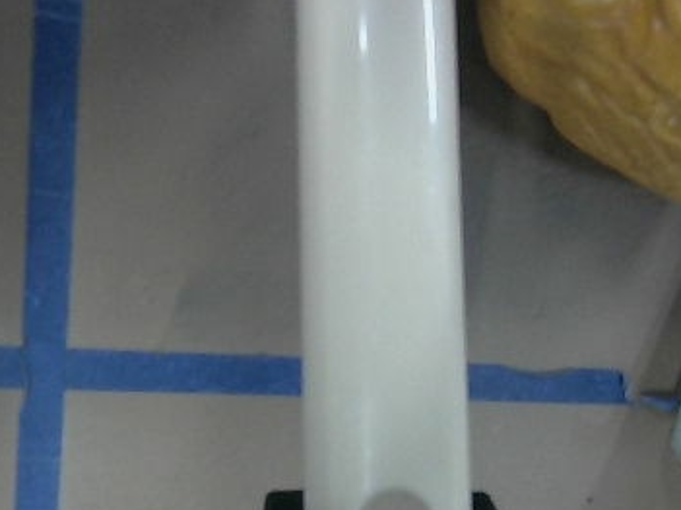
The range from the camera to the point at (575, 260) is 9.4 in.
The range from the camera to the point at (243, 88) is 8.2 in.
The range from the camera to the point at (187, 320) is 8.3 in.
